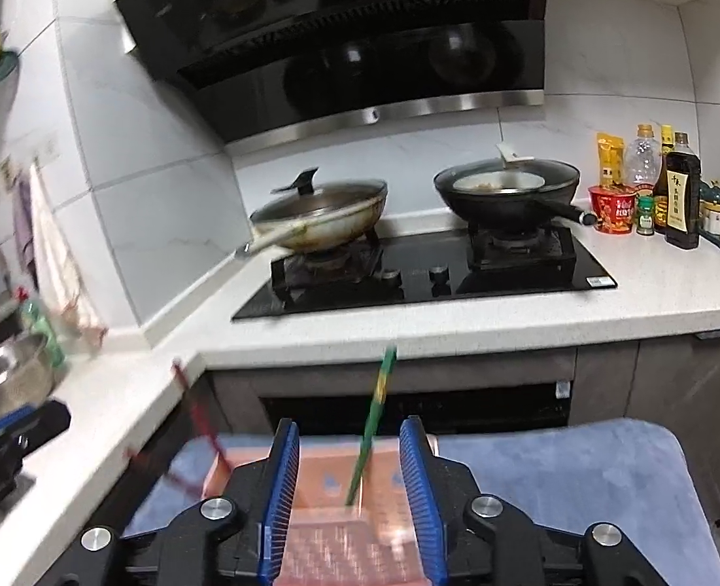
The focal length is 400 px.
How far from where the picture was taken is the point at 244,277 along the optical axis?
1089 mm

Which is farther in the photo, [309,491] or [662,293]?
[662,293]

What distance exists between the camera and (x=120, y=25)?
26.87 inches

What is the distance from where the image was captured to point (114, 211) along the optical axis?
708 millimetres

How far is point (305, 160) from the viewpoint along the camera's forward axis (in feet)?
3.76

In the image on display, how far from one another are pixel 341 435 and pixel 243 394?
0.21m

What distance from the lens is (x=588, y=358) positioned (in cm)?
59.6

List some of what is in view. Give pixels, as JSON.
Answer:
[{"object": "green chopstick", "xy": [371, 429]}]

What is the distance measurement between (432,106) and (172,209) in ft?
2.28

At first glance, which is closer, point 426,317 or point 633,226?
point 426,317

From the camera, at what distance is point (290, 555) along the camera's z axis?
0.934 ft

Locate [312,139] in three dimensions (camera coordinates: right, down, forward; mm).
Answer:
(-132, -447, 1112)

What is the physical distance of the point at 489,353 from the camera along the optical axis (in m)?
0.63

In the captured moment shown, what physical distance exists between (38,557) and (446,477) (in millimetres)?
548

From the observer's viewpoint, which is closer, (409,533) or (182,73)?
(409,533)

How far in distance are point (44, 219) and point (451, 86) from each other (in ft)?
3.23

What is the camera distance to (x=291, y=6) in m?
0.67

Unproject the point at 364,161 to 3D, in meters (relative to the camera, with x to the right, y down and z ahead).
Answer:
(0.014, -0.375, 1.115)
